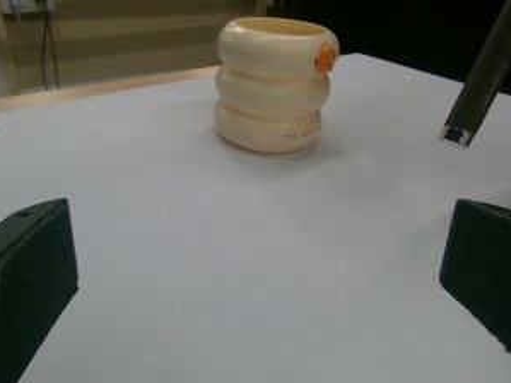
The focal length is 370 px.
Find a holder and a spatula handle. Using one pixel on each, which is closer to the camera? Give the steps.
Holder: at (276, 86), depth ≈ 29.8 cm
Spatula handle: at (484, 77), depth ≈ 21.5 cm
Comparison: 21.5 < 29.8
Closer to the camera: spatula handle
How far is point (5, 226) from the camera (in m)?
0.074
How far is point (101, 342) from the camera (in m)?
0.172
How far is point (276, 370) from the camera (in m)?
0.166
